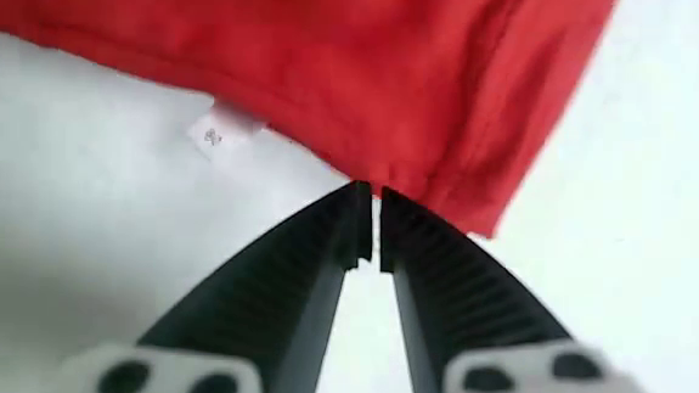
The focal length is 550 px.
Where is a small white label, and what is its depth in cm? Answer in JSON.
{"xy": [225, 127], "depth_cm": 17.4}
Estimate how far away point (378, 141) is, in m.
0.165
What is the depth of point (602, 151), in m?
0.184
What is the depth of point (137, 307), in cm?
18.6
